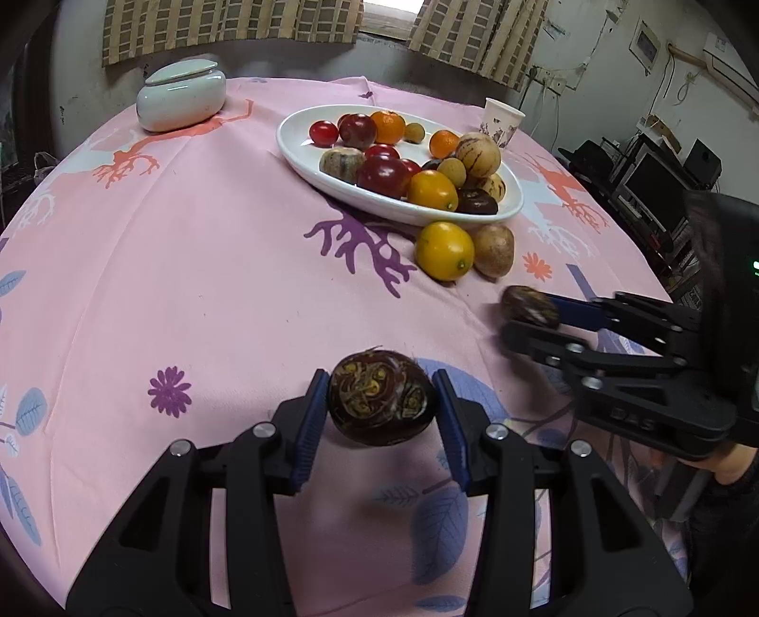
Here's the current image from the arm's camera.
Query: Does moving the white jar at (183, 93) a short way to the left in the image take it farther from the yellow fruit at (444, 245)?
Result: yes
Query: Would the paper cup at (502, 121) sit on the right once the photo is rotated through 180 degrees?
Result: no
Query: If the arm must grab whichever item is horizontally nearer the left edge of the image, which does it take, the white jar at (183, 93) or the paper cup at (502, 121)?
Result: the white jar
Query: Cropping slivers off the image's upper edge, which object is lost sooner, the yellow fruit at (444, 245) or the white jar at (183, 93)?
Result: the white jar
